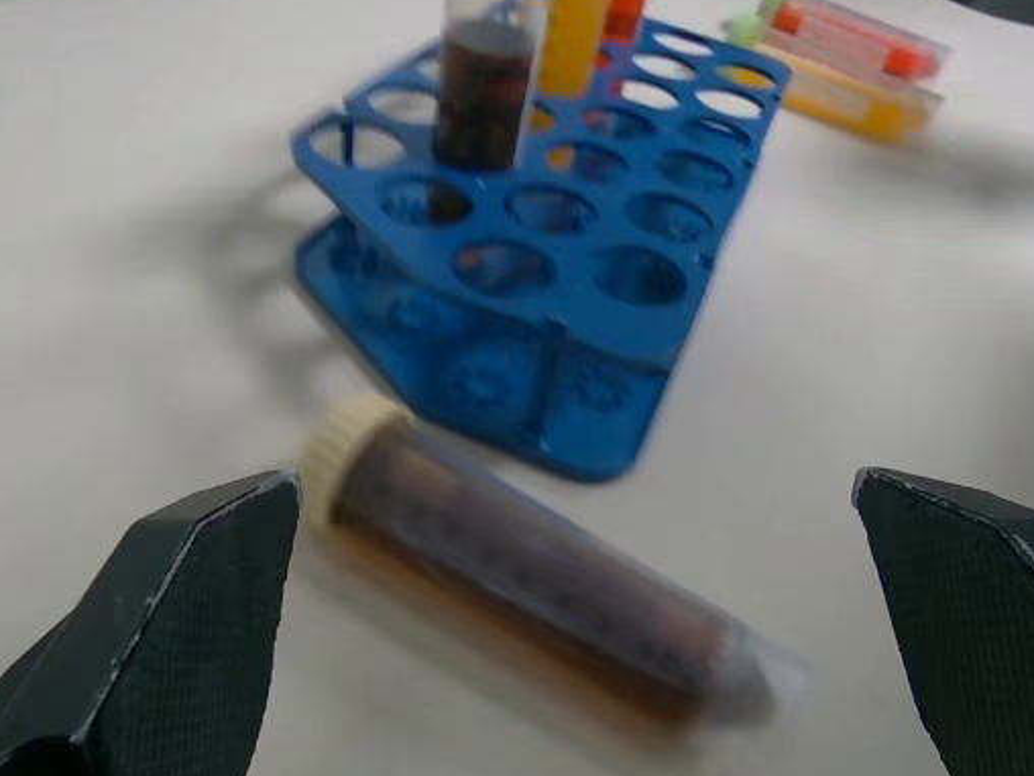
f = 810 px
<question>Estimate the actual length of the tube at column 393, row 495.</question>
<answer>Physically, the tube at column 393, row 495 is about 120 mm in length.</answer>
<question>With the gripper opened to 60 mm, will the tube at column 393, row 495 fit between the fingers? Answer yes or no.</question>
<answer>yes</answer>
